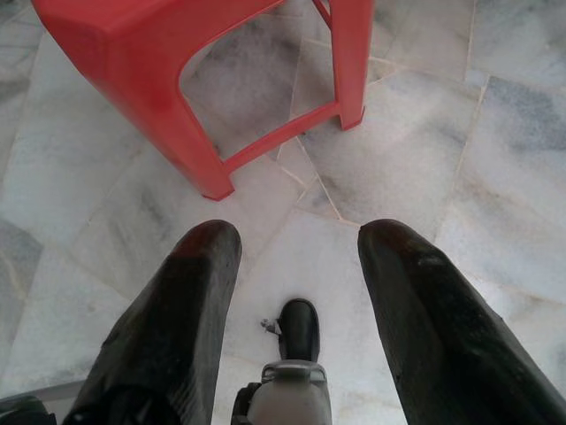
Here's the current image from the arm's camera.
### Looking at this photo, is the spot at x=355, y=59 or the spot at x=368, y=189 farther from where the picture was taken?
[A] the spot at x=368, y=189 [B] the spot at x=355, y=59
A

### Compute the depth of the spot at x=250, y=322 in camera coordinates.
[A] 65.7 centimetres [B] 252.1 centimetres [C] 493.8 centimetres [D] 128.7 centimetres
A

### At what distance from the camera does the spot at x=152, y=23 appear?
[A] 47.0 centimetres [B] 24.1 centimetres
B

